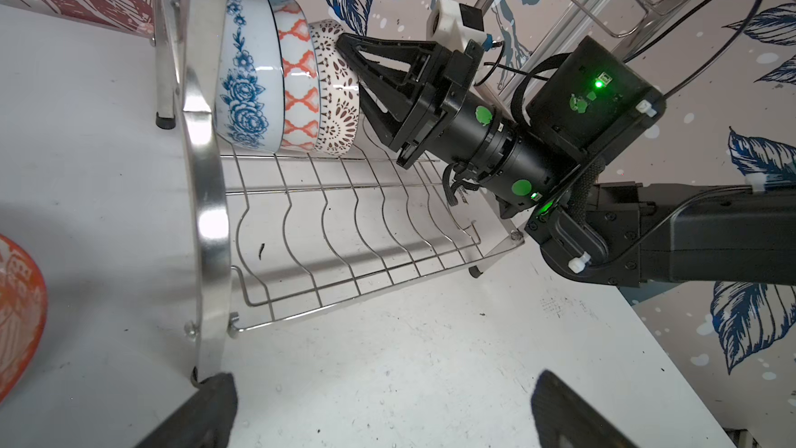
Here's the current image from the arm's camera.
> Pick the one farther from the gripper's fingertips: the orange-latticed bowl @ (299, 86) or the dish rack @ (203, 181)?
the orange-latticed bowl
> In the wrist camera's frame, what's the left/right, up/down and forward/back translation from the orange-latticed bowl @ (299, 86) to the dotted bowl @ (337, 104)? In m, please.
right by 0.025 meters / down by 0.005 meters / forward by 0.023 meters
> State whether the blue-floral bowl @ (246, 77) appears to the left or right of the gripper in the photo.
left
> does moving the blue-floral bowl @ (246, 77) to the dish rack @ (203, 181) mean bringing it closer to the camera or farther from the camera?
closer
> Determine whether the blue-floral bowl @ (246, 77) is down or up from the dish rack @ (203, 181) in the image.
up
